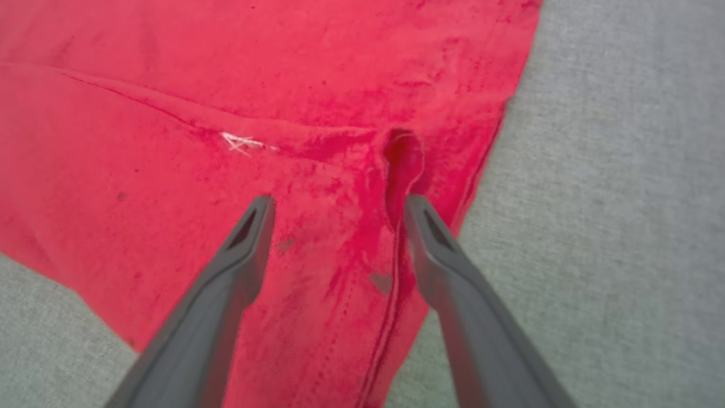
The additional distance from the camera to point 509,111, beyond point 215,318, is 0.075 metres.
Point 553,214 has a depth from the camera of 0.126 metres.
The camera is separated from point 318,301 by 0.120 metres.
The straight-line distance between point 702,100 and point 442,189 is 0.118 metres.
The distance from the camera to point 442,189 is 0.130 metres.
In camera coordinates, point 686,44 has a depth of 0.151 metres.
